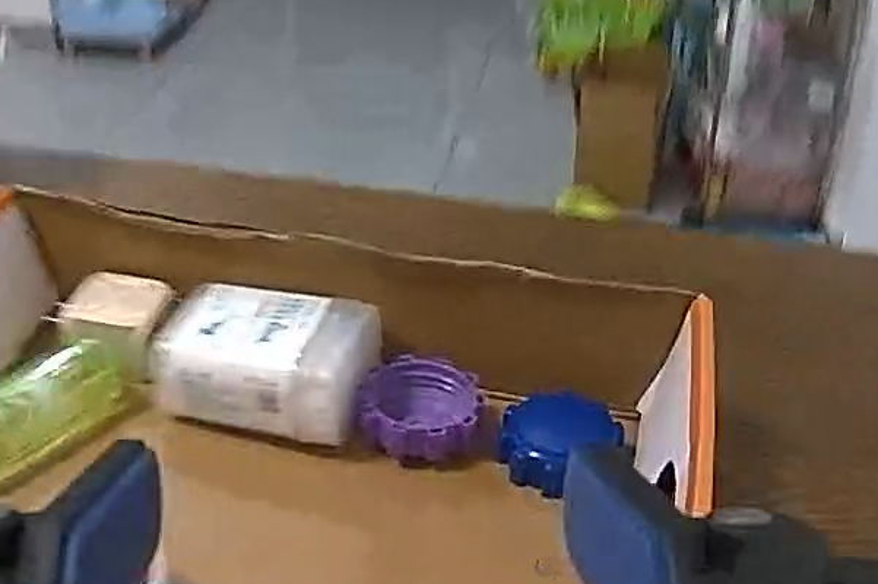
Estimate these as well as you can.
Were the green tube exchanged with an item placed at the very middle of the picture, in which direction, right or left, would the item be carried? Left
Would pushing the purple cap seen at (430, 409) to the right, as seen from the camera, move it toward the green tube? No
